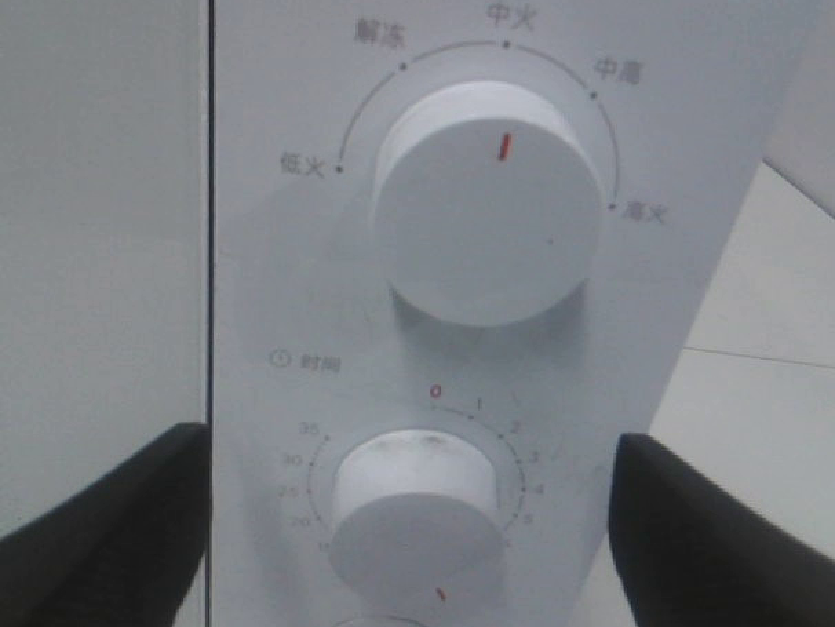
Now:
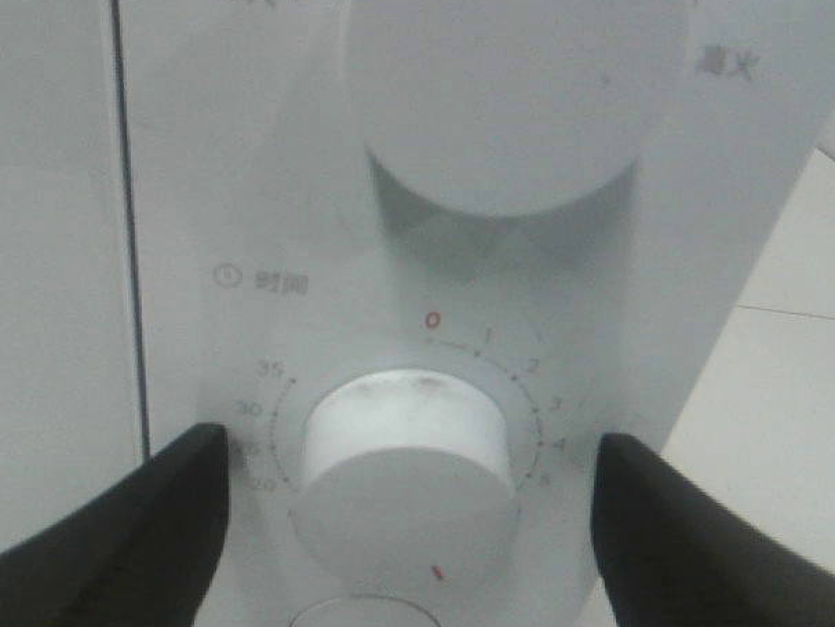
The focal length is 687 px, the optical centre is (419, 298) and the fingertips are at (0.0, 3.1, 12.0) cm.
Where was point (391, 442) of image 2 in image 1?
[404, 488]
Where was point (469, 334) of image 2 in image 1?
[464, 402]
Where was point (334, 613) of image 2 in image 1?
out of view
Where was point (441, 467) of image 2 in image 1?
[443, 509]
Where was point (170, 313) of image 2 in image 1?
[235, 386]
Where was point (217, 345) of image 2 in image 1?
[269, 410]
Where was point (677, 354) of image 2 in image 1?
[628, 417]
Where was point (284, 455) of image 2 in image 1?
[318, 497]
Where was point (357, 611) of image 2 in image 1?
out of view
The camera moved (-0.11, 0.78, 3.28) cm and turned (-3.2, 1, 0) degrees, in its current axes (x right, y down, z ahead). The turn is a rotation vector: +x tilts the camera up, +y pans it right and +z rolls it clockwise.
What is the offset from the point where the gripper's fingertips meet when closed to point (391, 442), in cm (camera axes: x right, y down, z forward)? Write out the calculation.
Match in image 1: (404, 488)
Lens distortion: small
Without the rotation = (404, 488) rotated by (3.2, -1, 0) degrees = (392, 447)
Parallax in y = 447 - 442 = 5 px, too small to triangulate
Depth ≈ 10.2 cm
Right of the camera = (x - centre x) · depth / focal length = (391 - 419) · 10.2 / 687 = -0.4 cm
Down from the camera = (y - centre y) · depth / focal length = (442 - 298) · 10.2 / 687 = 2.1 cm
From the fingertips = (right, down, depth) - fingertips = (-0.4, 2.1, 10.2) - (0.0, 3.1, 12.0) = (-0.4, -1.0, -1.8) cm
Between the fingers? maybe
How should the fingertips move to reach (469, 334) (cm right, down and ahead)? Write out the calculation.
Match in image 1: (464, 402)
Lens distortion: small
Without the rotation = (464, 402) rotated by (3.2, -1, 0) degrees = (452, 363)
Parallax in y = 363 - 334 = 29 px
Pixels from centre = 363 - 298 = 65 px
Depth = (focal length · move down - pixels from centre · move ahead) / parallax = (687 · 0.78 - 65 · 3.28) / 29 = (535.86 - 213.2) / 29 = 322.66 / 29 = 11.1 cm
Right of the camera = (x - centre x) · depth / focal length = (469 - 419) · 11.1 / 687 = 0.8 cm
Down from the camera = (y - centre y) · depth / focal length = (334 - 298) · 11.1 / 687 = 0.6 cm
From the fingertips = (right, down, depth) - fingertips = (0.8, 0.6, 11.1) - (0.0, 3.1, 12.0) = (0.8, -2.5, -0.9) cm
Between the fingers? no
